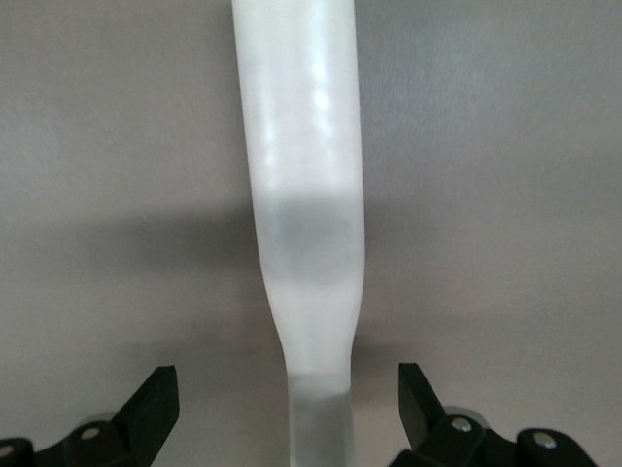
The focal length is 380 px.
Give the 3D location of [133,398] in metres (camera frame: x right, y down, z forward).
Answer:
(-0.059, 0.054, 0.123)

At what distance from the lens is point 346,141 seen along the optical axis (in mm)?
133

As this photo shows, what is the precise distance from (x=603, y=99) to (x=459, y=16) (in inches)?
2.84

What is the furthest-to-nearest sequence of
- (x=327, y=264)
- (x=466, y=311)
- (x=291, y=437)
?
(x=466, y=311)
(x=291, y=437)
(x=327, y=264)

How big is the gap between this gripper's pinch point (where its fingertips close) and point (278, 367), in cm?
2.9

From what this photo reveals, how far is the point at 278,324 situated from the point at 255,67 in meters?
0.096

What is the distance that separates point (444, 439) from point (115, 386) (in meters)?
0.172

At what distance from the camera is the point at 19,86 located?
16.7 centimetres

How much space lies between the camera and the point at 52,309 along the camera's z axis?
189 mm

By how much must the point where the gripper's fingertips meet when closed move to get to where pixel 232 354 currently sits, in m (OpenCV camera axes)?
(-0.030, 0.001, 0.026)

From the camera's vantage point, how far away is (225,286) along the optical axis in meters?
0.183

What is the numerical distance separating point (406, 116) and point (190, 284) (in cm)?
12.8

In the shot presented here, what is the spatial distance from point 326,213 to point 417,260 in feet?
0.211

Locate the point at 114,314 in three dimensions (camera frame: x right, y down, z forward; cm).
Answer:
(-10.1, 4.0, 18.9)

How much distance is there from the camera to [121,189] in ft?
0.576

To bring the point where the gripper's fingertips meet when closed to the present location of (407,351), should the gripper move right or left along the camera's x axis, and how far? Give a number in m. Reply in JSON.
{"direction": "right", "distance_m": 0.058}

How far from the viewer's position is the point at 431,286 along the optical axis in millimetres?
180

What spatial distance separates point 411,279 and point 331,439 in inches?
3.08

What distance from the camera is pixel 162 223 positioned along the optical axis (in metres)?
0.178

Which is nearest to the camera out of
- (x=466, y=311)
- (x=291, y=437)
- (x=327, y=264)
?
(x=327, y=264)

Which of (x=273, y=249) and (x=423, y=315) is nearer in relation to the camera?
(x=273, y=249)

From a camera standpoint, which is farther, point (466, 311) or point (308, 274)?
point (466, 311)

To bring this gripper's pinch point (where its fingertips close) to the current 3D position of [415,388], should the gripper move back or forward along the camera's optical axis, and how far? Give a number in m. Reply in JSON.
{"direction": "back", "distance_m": 0.037}

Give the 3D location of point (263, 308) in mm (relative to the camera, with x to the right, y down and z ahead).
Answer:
(-24, 36, 185)

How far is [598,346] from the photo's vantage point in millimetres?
183

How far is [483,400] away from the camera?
0.190 m

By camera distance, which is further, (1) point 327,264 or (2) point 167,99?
(2) point 167,99
